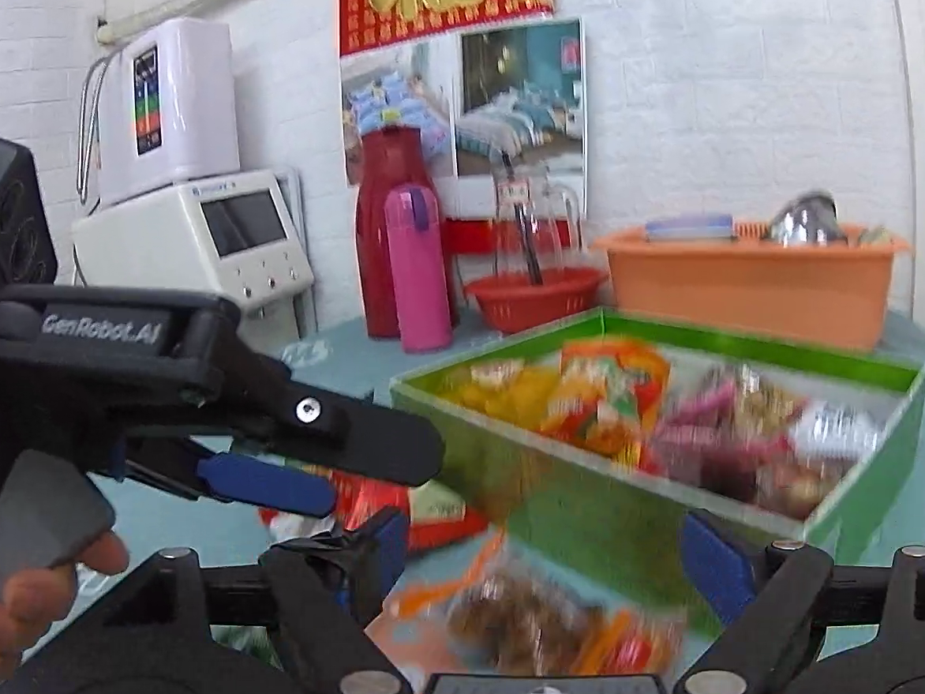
Query: In this image, is the pink bottle narrower than 0.041 metres? True or false?
Result: false
Query: What distance is the orange tub from the camera at? Reply in plain English.
Result: It's 0.493 metres away.
Query: length the pink bottle please
Reply in plain English.
Result: 0.198 metres.
